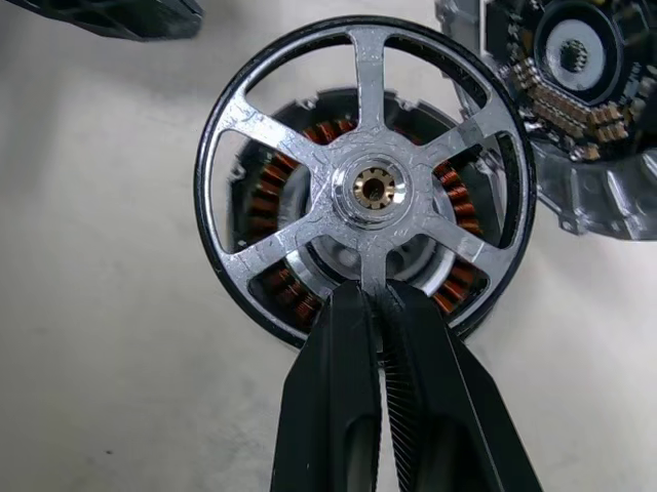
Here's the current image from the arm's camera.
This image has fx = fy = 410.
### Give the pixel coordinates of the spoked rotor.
(371, 190)

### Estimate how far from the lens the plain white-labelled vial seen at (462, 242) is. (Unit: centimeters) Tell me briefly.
I can't see the plain white-labelled vial here.

